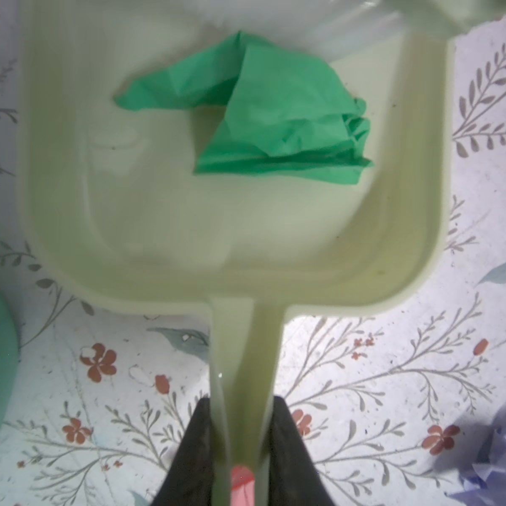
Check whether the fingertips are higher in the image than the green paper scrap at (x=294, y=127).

No.

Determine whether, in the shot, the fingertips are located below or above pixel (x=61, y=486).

In the shot, the fingertips are above pixel (x=61, y=486).

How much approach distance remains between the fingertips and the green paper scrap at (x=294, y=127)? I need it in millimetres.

Approx. 32 mm.

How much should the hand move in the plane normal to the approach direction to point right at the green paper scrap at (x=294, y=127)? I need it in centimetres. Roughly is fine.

The gripper should go 2 cm to the right and 8 cm up.

